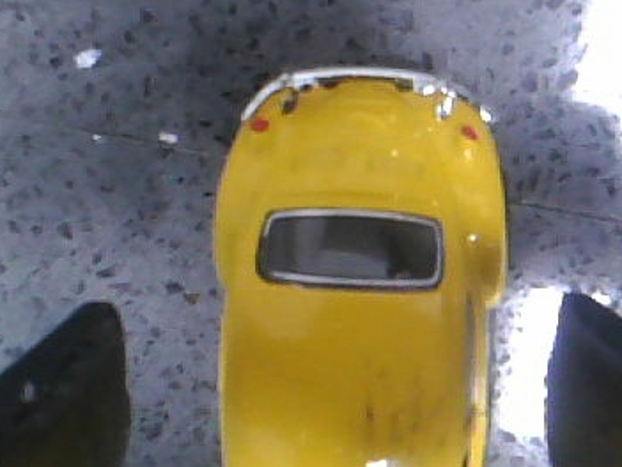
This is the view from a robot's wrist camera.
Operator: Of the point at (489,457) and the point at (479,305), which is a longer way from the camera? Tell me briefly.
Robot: The point at (489,457), by depth.
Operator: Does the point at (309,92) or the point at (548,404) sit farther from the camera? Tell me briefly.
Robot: The point at (309,92) is more distant.
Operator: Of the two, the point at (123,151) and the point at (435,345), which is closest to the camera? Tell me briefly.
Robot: Looks like the point at (435,345).
